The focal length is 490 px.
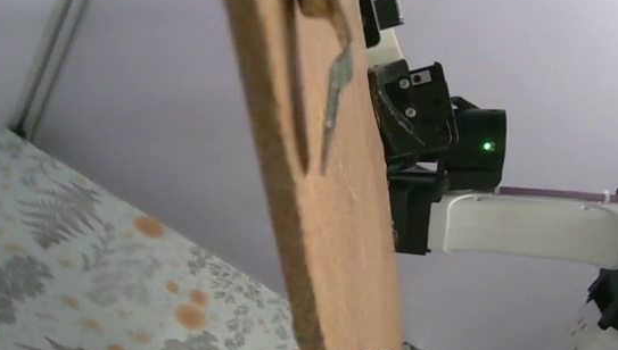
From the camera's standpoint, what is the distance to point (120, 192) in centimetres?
82.9

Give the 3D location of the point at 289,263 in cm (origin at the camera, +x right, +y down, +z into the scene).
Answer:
(-0.2, 1.0, 5.5)

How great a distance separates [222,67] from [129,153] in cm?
21.2

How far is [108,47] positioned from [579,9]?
2.185 feet

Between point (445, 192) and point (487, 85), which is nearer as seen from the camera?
point (445, 192)

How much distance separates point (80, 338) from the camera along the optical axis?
1.756ft

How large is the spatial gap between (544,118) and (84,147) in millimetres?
709

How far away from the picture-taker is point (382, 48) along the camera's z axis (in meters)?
0.366

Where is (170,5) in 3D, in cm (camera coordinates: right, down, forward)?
(-19.5, -24.0, 72.3)

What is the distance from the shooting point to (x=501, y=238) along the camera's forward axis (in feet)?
1.388

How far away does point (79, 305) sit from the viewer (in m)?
0.570

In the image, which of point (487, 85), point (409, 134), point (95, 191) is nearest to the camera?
point (409, 134)

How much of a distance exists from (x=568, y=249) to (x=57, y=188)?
654 millimetres

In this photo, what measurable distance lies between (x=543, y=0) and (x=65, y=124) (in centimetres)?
73.0

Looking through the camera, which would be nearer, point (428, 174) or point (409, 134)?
point (409, 134)

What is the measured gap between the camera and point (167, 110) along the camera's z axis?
0.775 meters

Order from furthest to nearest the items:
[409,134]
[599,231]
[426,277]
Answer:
[426,277] > [599,231] > [409,134]

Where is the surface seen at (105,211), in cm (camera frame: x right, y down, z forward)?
(-29.1, 5.4, 72.5)

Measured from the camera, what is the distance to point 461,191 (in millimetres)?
429

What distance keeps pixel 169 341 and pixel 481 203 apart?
15.87 inches

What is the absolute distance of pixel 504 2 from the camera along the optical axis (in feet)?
2.143

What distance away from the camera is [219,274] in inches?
29.49
